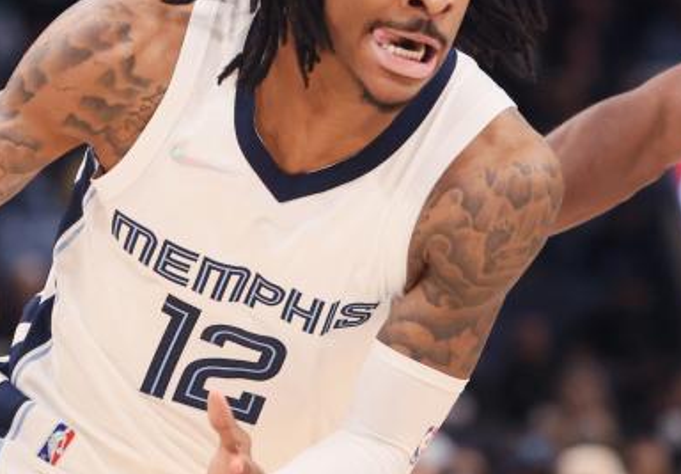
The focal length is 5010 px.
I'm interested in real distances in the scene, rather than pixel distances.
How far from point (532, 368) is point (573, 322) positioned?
314cm

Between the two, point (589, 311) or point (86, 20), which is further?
point (589, 311)

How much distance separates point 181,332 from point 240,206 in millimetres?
245

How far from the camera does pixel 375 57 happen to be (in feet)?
28.4

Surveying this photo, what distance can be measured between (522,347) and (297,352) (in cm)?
1746

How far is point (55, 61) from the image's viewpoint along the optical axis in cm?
877

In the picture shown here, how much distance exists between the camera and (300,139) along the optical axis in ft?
29.4

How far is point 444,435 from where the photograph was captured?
2317 cm

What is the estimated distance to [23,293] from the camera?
21.5m

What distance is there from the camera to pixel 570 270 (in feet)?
99.1

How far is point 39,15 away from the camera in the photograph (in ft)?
91.9

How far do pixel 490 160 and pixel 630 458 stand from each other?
598 inches

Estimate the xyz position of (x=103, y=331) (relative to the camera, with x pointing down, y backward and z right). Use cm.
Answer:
(17, -893, -42)

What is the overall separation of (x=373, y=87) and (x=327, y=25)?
218 millimetres

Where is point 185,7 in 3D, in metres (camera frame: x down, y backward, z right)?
(-0.42, -9.14, -0.28)

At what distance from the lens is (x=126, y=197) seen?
29.2 feet

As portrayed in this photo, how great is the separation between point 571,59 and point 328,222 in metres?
22.0

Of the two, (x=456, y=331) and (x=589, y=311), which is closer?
(x=456, y=331)

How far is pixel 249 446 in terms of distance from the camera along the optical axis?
25.6ft

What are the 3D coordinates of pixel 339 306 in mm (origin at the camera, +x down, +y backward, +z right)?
(122, -8864, -2)
